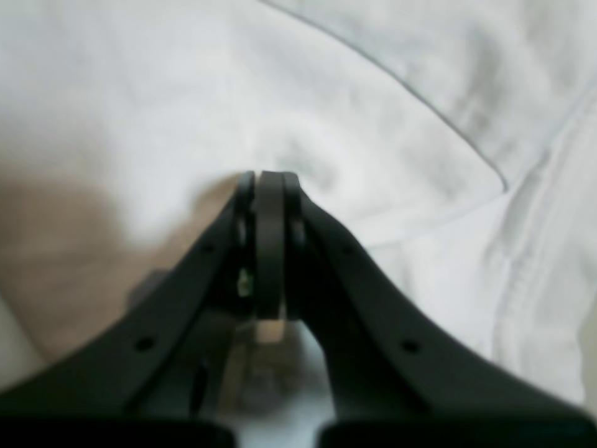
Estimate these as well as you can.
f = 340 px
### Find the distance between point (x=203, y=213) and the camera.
Estimated at 12.5 centimetres.

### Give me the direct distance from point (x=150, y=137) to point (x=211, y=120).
About 2.3 centimetres apart.

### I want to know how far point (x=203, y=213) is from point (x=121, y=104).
4.8 centimetres

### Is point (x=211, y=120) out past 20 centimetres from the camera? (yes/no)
no

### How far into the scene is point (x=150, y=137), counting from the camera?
About 11.9 centimetres.

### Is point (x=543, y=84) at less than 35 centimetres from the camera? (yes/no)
yes

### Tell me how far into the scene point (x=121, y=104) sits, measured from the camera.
Close to 11.7 centimetres.

